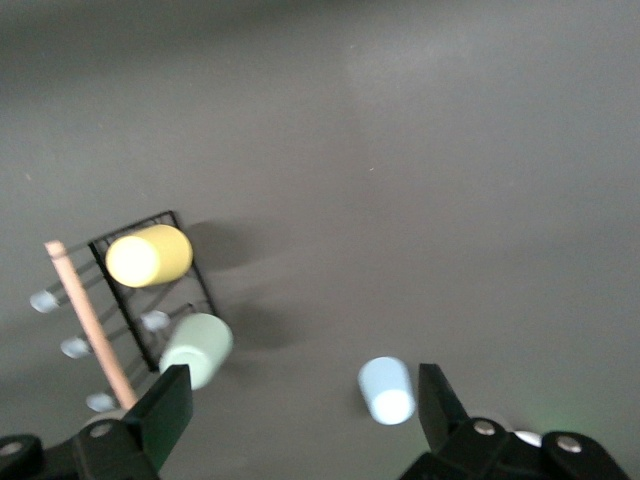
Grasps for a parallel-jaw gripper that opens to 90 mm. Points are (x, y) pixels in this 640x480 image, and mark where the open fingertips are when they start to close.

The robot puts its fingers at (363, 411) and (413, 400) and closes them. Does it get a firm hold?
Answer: Yes

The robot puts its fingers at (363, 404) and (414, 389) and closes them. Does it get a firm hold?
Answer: Yes

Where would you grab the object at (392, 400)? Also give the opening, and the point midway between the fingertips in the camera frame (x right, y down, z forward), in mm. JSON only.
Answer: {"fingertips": [[362, 404], [415, 386]], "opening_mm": 84, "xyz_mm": [98, 230, 576]}

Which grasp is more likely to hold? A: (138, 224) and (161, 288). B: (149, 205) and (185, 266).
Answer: A

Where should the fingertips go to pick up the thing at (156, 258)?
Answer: [[125, 226], [170, 287]]

